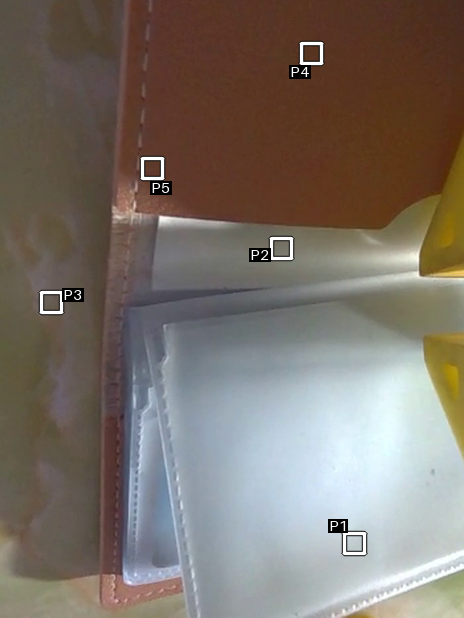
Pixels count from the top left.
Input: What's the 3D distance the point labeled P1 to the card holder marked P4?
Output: 3.3 inches
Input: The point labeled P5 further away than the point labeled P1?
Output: no
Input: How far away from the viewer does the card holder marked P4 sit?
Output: 2.7 inches
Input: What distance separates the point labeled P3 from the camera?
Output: 3.3 inches
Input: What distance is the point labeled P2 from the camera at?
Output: 3.3 inches
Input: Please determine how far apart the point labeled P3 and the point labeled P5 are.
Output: 1.1 inches
